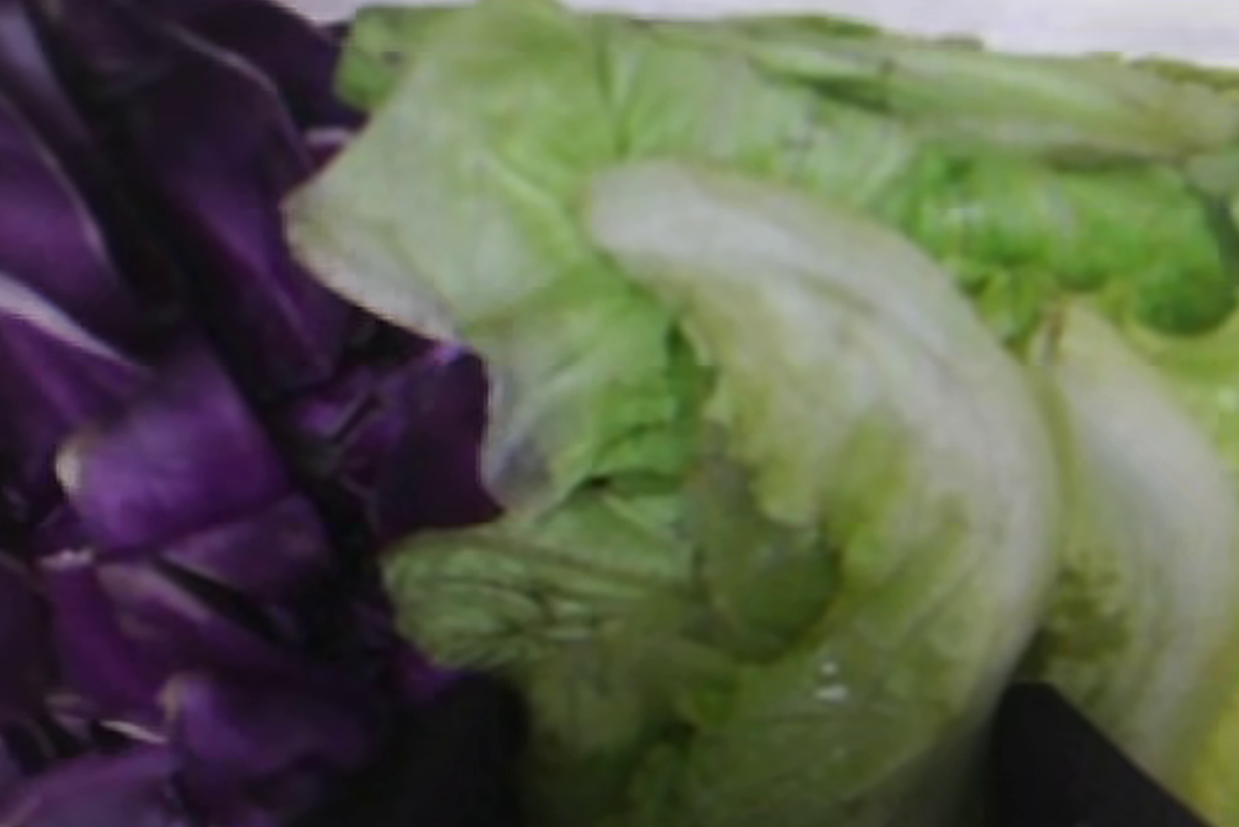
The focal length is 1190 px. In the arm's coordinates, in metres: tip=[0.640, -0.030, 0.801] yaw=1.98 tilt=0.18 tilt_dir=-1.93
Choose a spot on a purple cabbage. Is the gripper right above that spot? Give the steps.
Purple cabbage: at (199, 440)
Spot straight below the gripper: (752, 777)
Gap right in the picture ≈ -0.053 m
Gap up in the picture ≈ 0.033 m
Picture right, in the arm's axes = (cos(yaw), sin(yaw)) = (cos(1.98), sin(1.98)) = (-0.398, 0.917)
Picture up, in the arm's axes = (-sin(yaw), cos(yaw)) = (-0.917, -0.398)
Move = gap right × picture right + gap up × picture up = -0.053 × (-0.398, 0.917) + 0.033 × (-0.917, -0.398) = (-0.009, -0.062) m
Target = tip + move = (0.640, -0.030) + (-0.009, -0.062) = (0.631, -0.092) m
Length of the move = √((-0.009)² + (-0.062)²) = 0.063 m
Lined up (within 0.02 m)? 0.063 ≥ 0.02, so no
